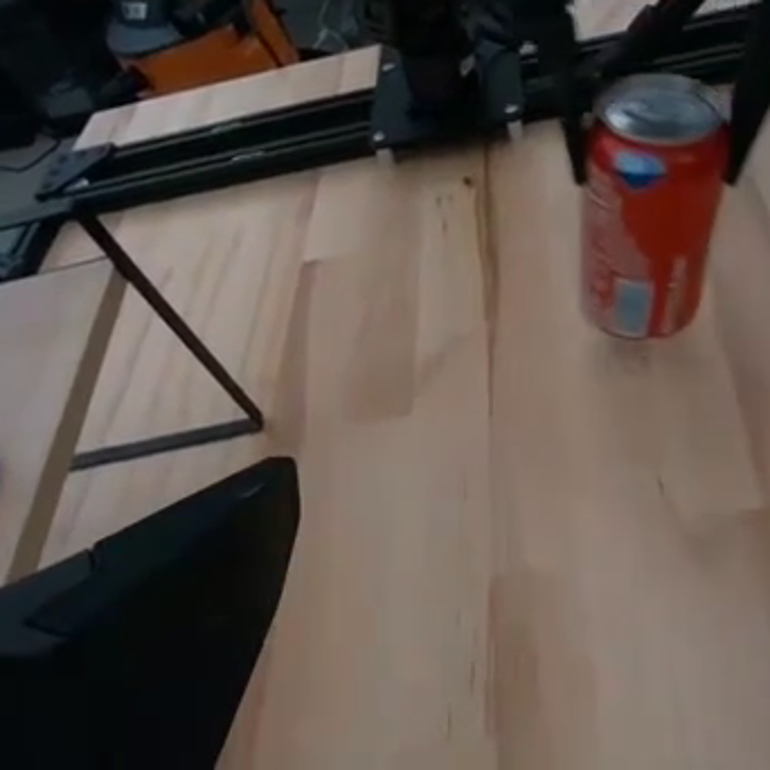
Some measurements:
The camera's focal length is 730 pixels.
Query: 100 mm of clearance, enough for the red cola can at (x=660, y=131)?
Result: Yes
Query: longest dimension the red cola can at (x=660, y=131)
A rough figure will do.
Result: 126 mm
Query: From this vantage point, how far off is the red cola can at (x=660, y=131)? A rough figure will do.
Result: 304 mm
